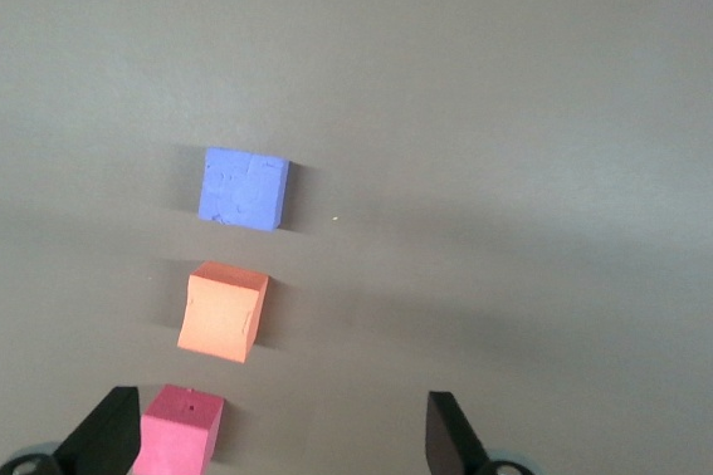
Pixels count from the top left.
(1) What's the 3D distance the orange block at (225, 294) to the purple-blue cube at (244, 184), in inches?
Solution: 3.5
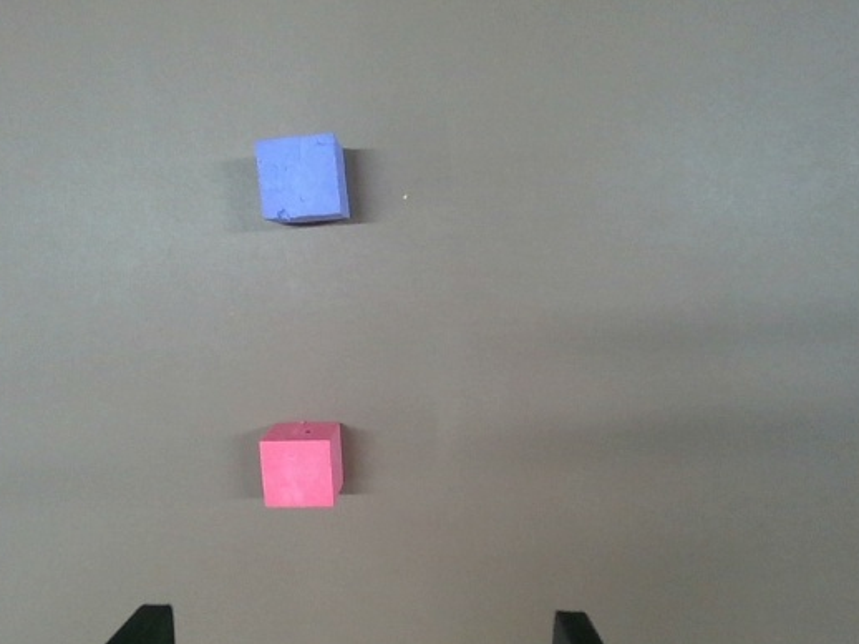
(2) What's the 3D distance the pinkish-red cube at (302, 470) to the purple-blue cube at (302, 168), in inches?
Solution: 9.5
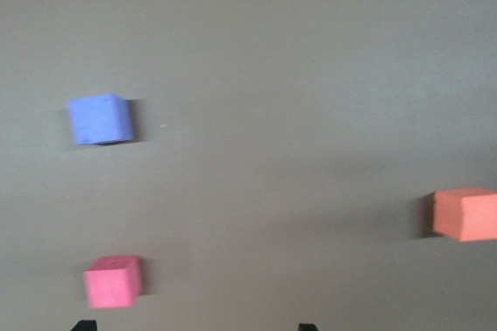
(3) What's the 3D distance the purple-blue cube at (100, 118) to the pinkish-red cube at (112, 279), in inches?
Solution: 8.9
